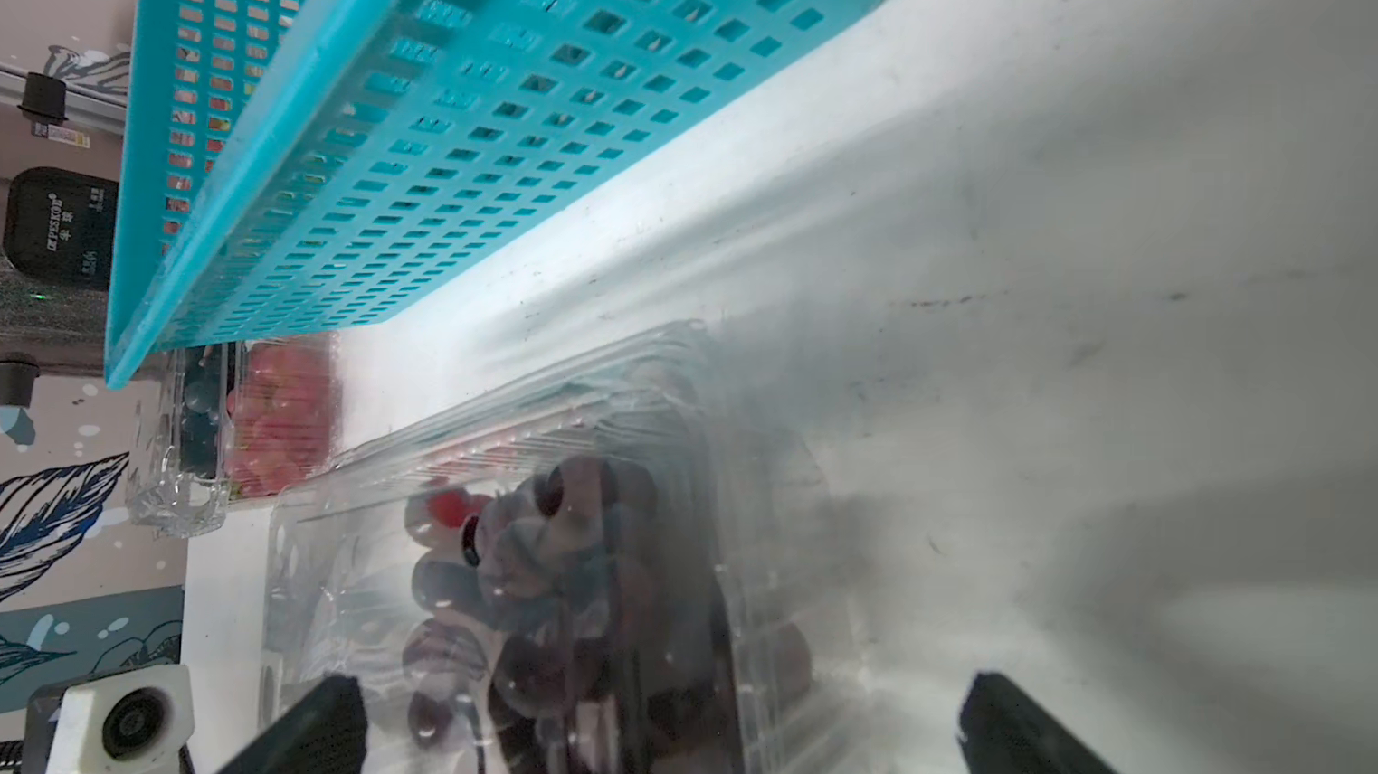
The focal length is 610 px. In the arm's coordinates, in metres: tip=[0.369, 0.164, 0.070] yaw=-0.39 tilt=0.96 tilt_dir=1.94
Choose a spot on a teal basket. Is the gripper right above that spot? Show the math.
Teal basket: at (442, 17)
Going straight down, the gripper lands at: (846, 640)
Error right in the image: about -0.017 m
Error up in the image: about 0.102 m
Image right, in the arm's axes = (cos(yaw), sin(yaw)) = (cos(-0.39), sin(-0.39)) = (0.925, -0.380)
Image up, in the arm's axes = (-sin(yaw), cos(yaw)) = (0.380, 0.925)
Move = error right * image right + error up * image up = -0.017 * (0.925, -0.380) + 0.102 * (0.380, 0.925) = (0.023, 0.101) m
New position = tip + move = (0.369, 0.164) + (0.023, 0.101) = (0.392, 0.265) m
Distance to move = sqrt(0.023^2 + 0.101^2) = 0.104 m
Lined up (within 0.02 m)? 0.104 >= 0.02, so no
